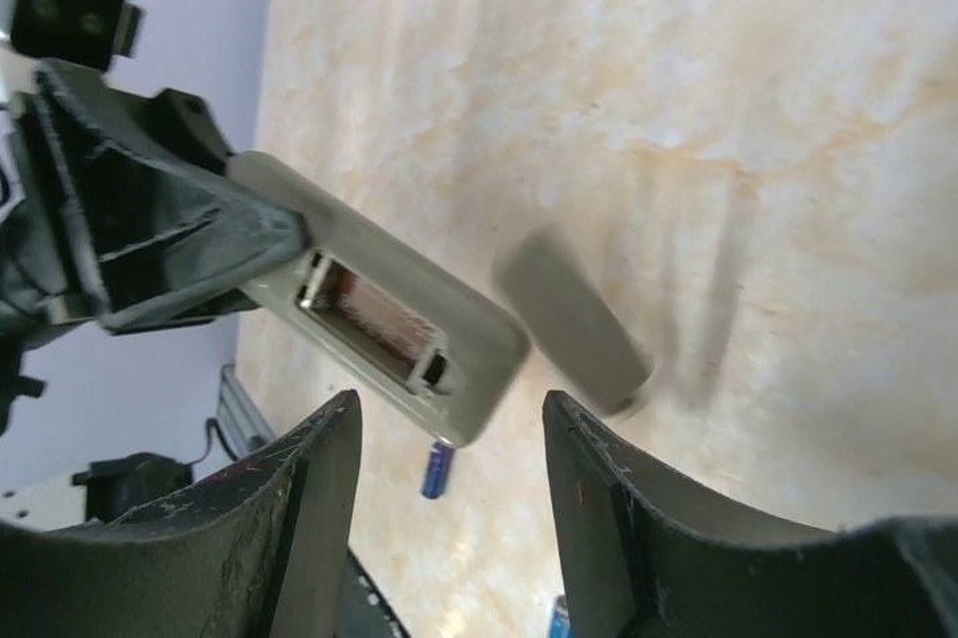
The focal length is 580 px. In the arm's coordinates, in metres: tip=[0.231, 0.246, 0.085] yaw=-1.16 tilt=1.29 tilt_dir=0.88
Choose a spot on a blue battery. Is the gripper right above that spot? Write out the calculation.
Blue battery: pixel (438, 465)
Spot straight below the gripper: (644, 404)
Offset right in the image ≈ -0.124 m
Offset up in the image ≈ -0.029 m
Image right, in the arm's axes = (cos(yaw), sin(yaw)) = (cos(-1.16), sin(-1.16)) = (0.399, -0.917)
Image up, in the arm's axes = (-sin(yaw), cos(yaw)) = (0.917, 0.399)
Move = offset right × image right + offset up × image up = -0.124 × (0.399, -0.917) + (-0.029) × (0.917, 0.399) = (-0.076, 0.102) m
Target = tip + move = (0.231, 0.246) + (-0.076, 0.102) = (0.155, 0.348) m
Length of the move = √((-0.076)² + 0.102²) = 0.127 m
Lined up (within 0.02 m)? 0.127 ≥ 0.02, so no
